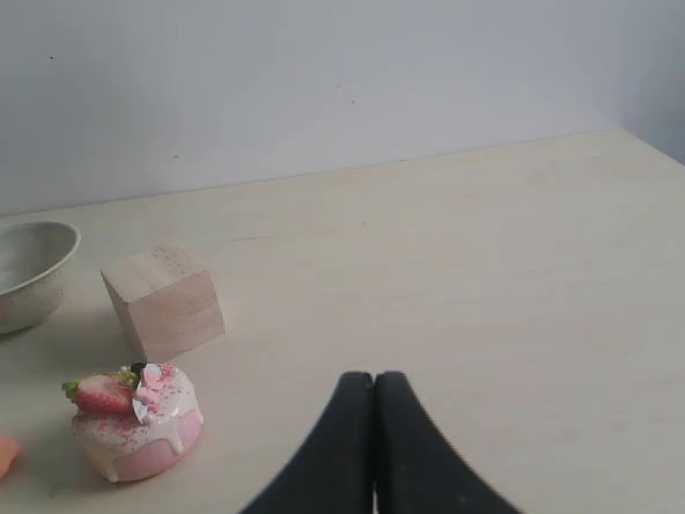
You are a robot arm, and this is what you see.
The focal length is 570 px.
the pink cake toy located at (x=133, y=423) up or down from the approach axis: down
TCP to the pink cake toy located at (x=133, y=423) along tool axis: 16 centimeters
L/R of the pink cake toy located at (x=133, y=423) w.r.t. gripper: left
